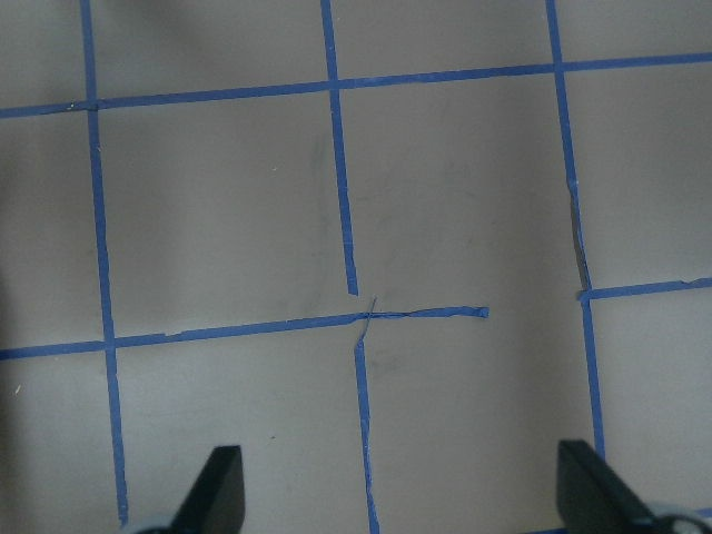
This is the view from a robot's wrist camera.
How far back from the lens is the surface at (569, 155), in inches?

20.9 in.

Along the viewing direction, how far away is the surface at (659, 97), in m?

0.538 m.

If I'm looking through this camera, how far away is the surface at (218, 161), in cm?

51.5 cm.

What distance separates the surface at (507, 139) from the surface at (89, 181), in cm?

42.1 cm.

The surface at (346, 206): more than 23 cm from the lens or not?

Yes.

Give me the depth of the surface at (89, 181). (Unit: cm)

50.9 cm.

